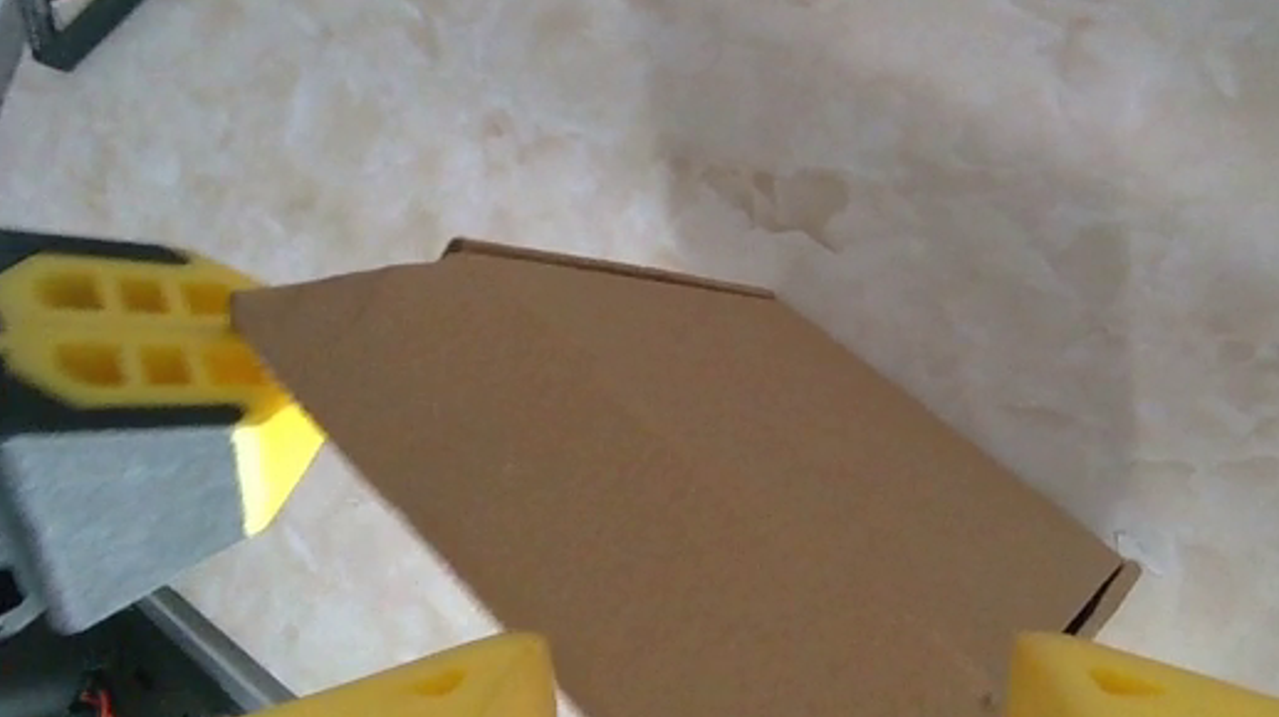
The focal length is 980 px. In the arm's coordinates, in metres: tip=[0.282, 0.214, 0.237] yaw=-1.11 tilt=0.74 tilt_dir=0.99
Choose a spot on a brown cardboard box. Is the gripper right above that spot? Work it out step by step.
Brown cardboard box: pixel (778, 574)
Going straight down, the gripper lands at: (1055, 560)
Error right in the picture ~ -0.027 m
Error up in the picture ~ 0.004 m
Picture right, in the arm's axes = (cos(yaw), sin(yaw)) = (cos(-1.11), sin(-1.11)) = (0.445, -0.896)
Picture up, in the arm's axes = (-sin(yaw), cos(yaw)) = (0.896, 0.445)
Move = error right * picture right + error up * picture up = -0.027 * (0.445, -0.896) + 0.004 * (0.896, 0.445) = (-0.008, 0.026) m
Goal = tip + move = (0.282, 0.214) + (-0.008, 0.026) = (0.274, 0.240) m
Distance to move = sqrt((-0.008)**2 + 0.026**2) = 0.027 m
Lined up (within 0.02 m)? 0.027 >= 0.02, so no
